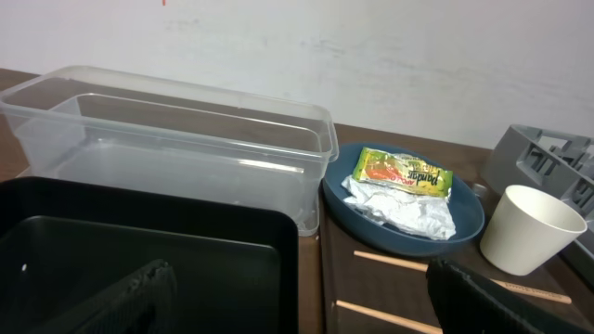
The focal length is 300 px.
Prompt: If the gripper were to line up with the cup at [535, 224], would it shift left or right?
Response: right

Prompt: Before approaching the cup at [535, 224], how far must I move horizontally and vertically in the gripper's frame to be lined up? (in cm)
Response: right by 23.8 centimeters, then down by 11.2 centimeters

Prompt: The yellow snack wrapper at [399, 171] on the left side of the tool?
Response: no

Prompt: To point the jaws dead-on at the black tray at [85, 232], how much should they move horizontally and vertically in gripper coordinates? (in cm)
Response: left by 20.7 centimeters, then down by 11.1 centimeters

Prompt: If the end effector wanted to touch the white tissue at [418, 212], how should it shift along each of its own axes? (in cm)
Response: right by 14.7 centimeters, then down by 14.2 centimeters, then forward by 24.0 centimeters

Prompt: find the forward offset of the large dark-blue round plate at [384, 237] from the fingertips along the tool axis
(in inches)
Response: 6.9 inches

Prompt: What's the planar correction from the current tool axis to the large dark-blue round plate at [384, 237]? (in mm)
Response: right by 88 millimeters, then down by 128 millimeters

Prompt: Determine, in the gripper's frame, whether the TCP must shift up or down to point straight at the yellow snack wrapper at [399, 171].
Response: down

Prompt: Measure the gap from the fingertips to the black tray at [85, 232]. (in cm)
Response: 28.5 centimeters

